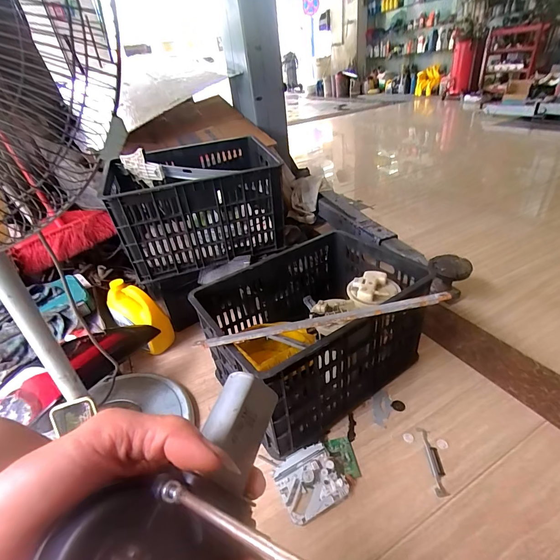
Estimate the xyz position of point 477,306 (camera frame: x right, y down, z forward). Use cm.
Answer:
(62.4, 8.3, 103.7)

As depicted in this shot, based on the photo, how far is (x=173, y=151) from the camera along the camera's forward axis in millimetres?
1064

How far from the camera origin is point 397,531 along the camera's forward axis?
0.580 meters

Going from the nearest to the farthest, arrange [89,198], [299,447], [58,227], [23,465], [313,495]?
1. [23,465]
2. [313,495]
3. [299,447]
4. [58,227]
5. [89,198]

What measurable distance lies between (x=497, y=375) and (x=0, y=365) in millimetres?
1231

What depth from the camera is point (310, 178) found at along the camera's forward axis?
1.772 m

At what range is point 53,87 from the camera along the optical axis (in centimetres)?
34.8

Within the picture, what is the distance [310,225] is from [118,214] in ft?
3.333

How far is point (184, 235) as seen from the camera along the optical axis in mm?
908

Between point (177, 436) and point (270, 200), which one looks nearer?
point (177, 436)

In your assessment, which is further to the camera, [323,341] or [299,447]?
[299,447]

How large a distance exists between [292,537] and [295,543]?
0.010 meters

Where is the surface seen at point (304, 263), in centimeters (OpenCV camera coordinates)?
(7.1, -4.7, 95.5)

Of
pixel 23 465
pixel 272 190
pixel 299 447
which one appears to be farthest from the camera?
pixel 272 190

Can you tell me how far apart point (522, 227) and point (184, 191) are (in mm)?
1464

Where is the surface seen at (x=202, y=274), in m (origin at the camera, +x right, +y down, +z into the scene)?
(-0.239, -0.016, 1.009)

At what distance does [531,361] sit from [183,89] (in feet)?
5.278

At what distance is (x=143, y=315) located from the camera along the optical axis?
94.2 centimetres

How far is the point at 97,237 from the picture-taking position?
1150 mm

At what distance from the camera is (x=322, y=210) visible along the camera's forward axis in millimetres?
1675

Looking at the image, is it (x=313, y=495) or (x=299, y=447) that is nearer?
(x=313, y=495)

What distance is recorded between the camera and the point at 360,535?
0.580 meters

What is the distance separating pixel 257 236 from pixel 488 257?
0.916 meters
